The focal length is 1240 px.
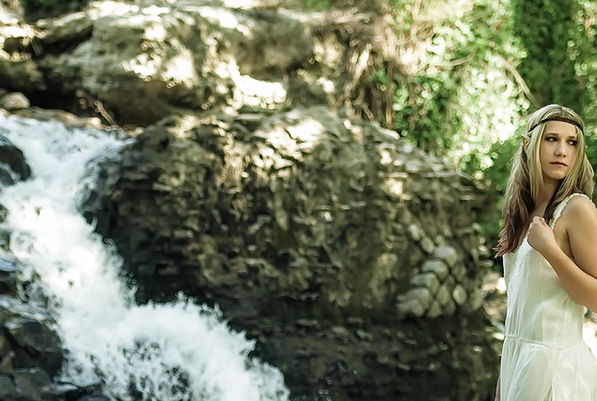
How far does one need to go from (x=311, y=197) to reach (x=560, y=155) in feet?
31.2

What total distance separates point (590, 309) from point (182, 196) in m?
9.39

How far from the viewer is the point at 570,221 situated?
177 inches

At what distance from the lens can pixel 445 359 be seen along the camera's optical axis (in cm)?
1378

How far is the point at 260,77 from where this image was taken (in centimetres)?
1815

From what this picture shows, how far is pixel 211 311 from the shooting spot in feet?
42.8

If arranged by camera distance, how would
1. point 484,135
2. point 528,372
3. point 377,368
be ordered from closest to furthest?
point 528,372, point 377,368, point 484,135

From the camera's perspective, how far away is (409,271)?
14.2 metres

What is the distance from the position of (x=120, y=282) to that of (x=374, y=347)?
283cm

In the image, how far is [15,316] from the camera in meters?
11.7

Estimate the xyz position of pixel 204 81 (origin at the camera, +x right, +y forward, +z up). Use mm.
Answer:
(-1329, 17633, 1676)

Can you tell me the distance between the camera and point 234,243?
13.6m

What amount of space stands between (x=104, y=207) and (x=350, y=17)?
250 inches

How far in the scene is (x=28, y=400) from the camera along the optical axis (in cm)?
1057

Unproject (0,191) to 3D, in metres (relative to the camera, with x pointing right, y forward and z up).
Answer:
(-3.38, 13.98, 0.10)

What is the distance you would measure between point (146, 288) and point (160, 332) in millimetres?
917

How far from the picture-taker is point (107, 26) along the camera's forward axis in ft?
57.9

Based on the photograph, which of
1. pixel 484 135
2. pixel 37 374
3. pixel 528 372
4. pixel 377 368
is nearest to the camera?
pixel 528 372

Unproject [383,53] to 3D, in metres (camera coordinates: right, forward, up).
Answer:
(1.24, 18.29, 2.14)

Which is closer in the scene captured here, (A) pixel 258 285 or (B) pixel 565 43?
(A) pixel 258 285

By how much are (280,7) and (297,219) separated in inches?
239

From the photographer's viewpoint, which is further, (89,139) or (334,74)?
(334,74)

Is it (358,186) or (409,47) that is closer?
(358,186)
